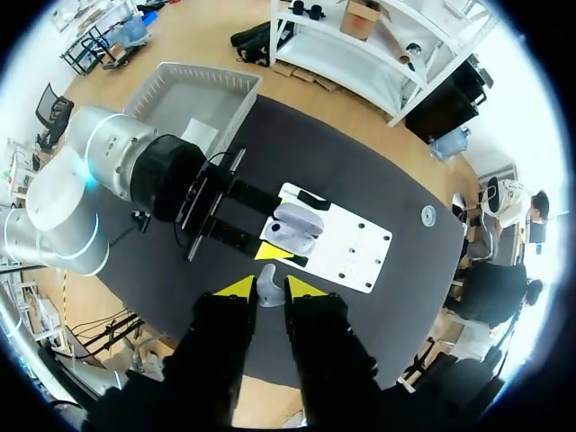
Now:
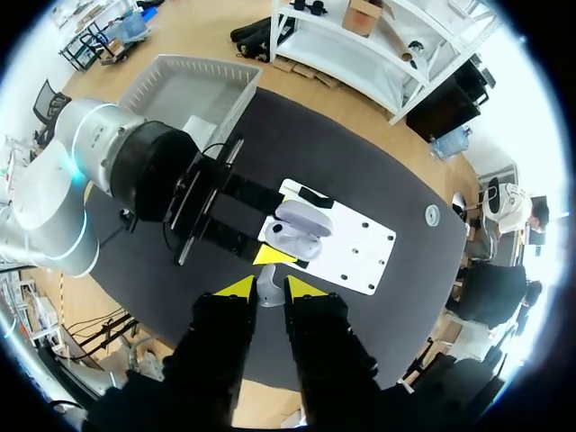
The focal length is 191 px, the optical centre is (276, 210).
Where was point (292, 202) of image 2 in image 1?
[288, 204]
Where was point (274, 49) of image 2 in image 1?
[274, 53]
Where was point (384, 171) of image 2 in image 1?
[380, 174]
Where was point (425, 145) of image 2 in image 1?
[424, 146]
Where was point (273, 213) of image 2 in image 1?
[272, 214]
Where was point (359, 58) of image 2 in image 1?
[358, 62]
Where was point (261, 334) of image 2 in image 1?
[263, 331]
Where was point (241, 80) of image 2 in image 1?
[242, 88]
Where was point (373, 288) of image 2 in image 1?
[370, 286]
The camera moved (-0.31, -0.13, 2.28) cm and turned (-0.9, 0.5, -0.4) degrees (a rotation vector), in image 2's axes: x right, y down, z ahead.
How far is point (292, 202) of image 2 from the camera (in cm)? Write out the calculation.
Same point in image 1: (288, 204)
Lens distortion: small
With the camera's turn undone = (288, 204) rotated by (0.9, -0.5, 0.4) degrees = (286, 201)
Parallax in x = 286 - 292 = -6 px, too small to triangulate
Estimated depth ≈ 15.2 cm
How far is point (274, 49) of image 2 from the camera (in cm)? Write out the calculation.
Same point in image 1: (274, 53)
Lens distortion: too large to triangulate
Estimated depth ≈ 109.6 cm
